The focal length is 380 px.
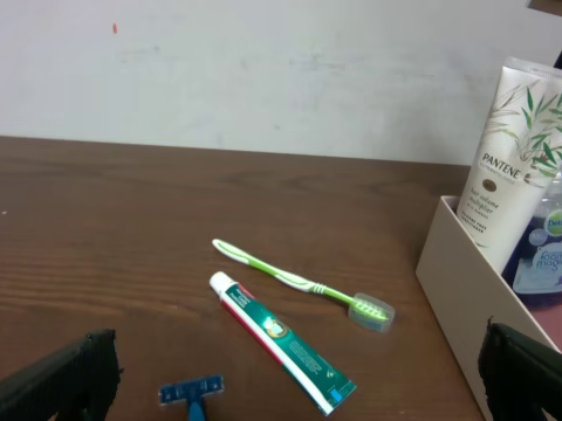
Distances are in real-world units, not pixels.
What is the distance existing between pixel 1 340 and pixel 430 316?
346mm

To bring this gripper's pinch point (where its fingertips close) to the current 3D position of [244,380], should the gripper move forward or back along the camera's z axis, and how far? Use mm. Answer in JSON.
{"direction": "forward", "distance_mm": 177}

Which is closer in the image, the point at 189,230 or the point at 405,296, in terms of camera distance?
the point at 405,296

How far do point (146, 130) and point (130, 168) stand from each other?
87mm

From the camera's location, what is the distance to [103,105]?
22.46 inches

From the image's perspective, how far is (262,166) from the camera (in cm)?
57.2

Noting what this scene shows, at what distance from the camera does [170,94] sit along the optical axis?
563 millimetres

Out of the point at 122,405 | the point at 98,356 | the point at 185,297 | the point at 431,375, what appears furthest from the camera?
the point at 185,297

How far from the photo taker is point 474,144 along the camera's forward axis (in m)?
0.618

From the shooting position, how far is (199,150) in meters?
0.604

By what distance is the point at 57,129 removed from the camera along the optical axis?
590 mm

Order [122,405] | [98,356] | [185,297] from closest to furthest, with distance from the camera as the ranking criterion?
[98,356]
[122,405]
[185,297]

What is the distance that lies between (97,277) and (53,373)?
306 mm

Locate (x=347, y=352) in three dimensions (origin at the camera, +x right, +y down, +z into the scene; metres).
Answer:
(0.053, 0.113, 0.299)

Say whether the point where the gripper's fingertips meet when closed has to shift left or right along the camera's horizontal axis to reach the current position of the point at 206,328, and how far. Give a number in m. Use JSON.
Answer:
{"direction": "left", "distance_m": 0.062}

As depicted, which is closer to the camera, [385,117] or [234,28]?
[234,28]

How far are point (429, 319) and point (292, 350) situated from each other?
13.4cm

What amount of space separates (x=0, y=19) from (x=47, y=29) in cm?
5.8

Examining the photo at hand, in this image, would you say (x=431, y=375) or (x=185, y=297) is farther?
(x=185, y=297)

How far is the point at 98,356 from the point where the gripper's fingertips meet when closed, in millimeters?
44

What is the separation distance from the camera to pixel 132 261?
14.65 inches

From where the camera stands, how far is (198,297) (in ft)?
1.111

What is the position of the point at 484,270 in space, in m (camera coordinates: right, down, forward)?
(0.142, 0.042, 0.260)

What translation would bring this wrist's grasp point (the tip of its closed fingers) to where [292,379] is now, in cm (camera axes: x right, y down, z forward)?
(0.7, 8.9, 18.1)

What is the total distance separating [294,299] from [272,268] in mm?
38

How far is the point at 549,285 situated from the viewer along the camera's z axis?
0.314 meters

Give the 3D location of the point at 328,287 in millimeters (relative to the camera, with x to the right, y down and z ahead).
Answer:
(43, 69, 342)
